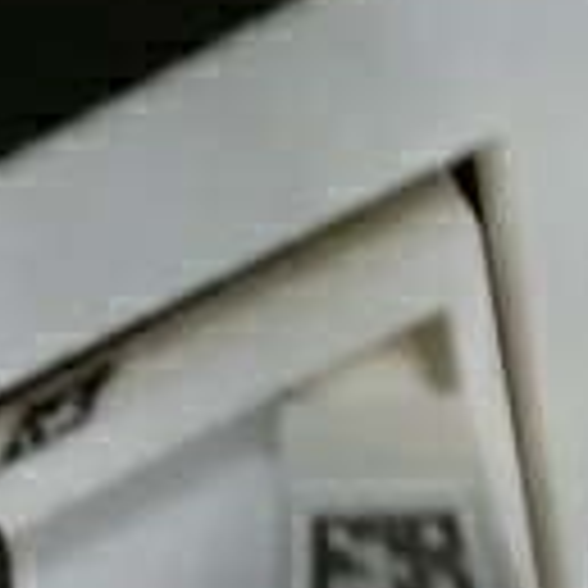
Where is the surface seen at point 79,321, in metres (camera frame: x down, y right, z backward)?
(0.003, -0.036, -0.121)

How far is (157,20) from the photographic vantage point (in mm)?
140

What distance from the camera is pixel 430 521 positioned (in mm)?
102

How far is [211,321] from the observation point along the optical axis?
125mm

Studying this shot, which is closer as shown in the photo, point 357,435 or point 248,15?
point 357,435

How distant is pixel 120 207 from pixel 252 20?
0.037 metres

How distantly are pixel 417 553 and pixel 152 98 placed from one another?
57 millimetres

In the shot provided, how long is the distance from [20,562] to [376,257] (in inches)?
3.48

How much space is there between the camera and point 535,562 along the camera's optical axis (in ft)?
0.430

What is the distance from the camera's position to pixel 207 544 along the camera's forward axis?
0.505 feet

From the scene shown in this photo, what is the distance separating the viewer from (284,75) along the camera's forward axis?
0.375ft

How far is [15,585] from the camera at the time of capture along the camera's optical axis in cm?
15.6

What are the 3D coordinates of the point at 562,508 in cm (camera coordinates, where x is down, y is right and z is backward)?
(2.0, 4.5, -12.5)

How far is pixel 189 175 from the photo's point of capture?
0.117m

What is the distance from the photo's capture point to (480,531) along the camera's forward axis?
0.100 m

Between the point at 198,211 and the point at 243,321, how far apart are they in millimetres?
14

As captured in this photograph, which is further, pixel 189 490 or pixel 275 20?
pixel 189 490

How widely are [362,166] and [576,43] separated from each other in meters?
0.034

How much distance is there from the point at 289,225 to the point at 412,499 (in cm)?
3.1

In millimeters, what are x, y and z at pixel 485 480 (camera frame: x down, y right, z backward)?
(15, 28, -107)
